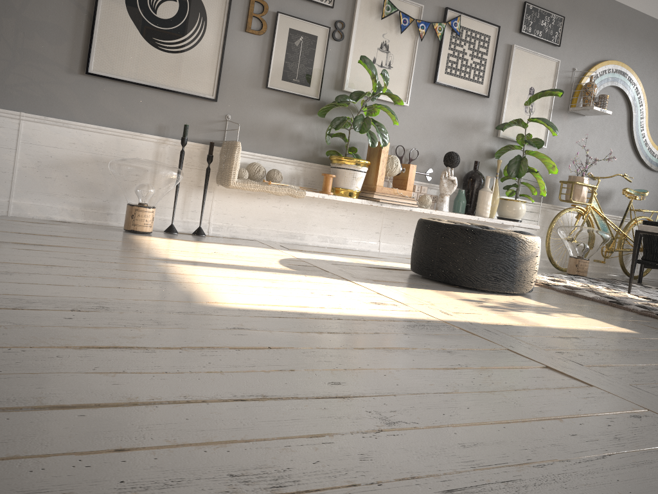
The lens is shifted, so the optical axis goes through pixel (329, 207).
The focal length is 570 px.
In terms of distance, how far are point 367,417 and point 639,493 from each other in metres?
0.47

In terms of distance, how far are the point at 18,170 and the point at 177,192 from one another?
0.90 metres

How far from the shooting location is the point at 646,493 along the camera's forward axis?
947mm

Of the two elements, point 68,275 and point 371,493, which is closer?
point 371,493

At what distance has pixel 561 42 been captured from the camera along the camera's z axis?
5.17 metres

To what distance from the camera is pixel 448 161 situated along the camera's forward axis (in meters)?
4.48

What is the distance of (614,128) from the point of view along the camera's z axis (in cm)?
561

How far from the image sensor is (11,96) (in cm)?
325

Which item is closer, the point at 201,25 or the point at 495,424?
the point at 495,424

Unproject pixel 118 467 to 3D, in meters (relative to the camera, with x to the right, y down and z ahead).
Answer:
(-0.29, 0.36, 0.78)

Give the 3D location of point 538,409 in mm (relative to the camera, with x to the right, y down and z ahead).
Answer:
(474, 455, 1287)

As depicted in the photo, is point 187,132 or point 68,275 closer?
point 68,275

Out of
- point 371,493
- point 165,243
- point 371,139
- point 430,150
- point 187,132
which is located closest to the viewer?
point 371,493

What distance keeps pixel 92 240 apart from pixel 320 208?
1800mm

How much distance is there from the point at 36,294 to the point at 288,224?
8.33 ft

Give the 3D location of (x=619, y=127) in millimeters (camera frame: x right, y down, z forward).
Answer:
(2887, -804, 5645)

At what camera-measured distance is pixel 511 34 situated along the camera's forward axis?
489cm

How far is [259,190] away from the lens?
366 cm

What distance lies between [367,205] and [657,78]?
12.0 feet

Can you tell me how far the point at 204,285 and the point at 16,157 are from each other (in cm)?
188

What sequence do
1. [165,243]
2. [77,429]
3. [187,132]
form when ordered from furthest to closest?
[187,132] > [165,243] > [77,429]

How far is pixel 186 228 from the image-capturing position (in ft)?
12.3

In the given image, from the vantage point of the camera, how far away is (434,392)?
130 cm
